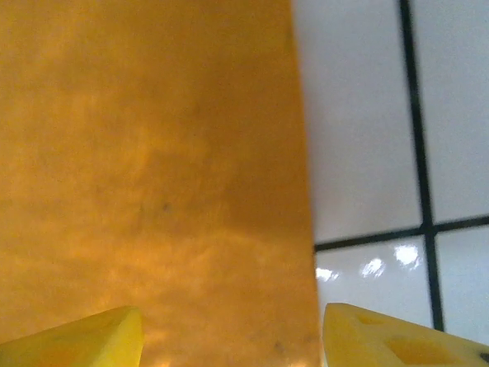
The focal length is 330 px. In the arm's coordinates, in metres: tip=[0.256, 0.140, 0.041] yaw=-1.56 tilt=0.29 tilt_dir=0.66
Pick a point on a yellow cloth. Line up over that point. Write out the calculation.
Yellow cloth: at (134, 175)
Going straight down, the gripper lands at: (245, 273)
Error right in the picture: about -0.040 m
Error up in the picture: about 0.038 m
Picture right, in the arm's axes = (cos(yaw), sin(yaw)) = (cos(-1.56), sin(-1.56)) = (0.011, -1.000)
Picture up, in the arm's axes = (-sin(yaw), cos(yaw)) = (1.000, 0.011)
Move = error right * picture right + error up * picture up = -0.040 * (0.011, -1.000) + 0.038 * (1.000, 0.011) = (0.038, 0.040) m
New position = tip + move = (0.256, 0.140) + (0.038, 0.040) = (0.294, 0.180) m
Distance to move = sqrt(0.038^2 + 0.040^2) = 0.055 m
Lined up before the move (within 0.02 m)? 0.055 >= 0.02, so no
